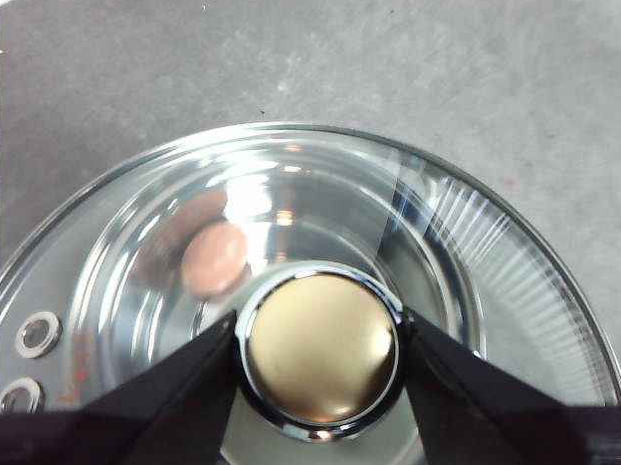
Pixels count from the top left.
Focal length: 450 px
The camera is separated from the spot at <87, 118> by 18.0in.
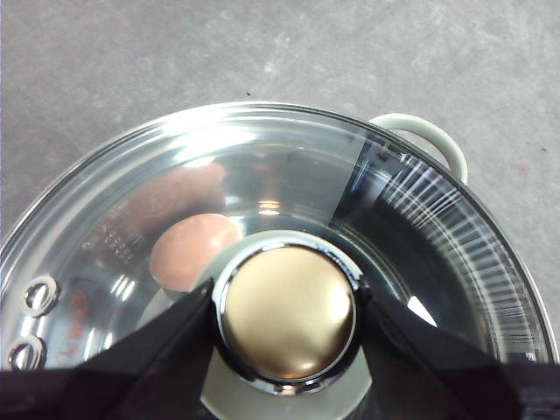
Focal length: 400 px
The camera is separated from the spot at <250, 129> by 8.6in.
